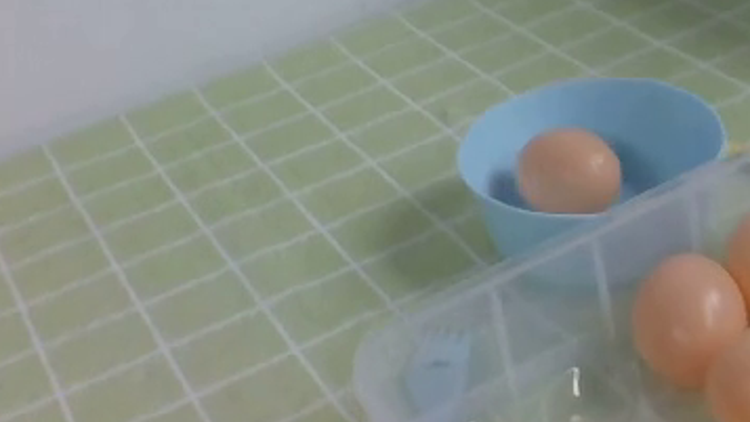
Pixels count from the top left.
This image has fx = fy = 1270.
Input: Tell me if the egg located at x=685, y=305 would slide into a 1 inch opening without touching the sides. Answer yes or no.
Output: No.
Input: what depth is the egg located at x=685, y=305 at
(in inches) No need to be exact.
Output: About 19 inches.
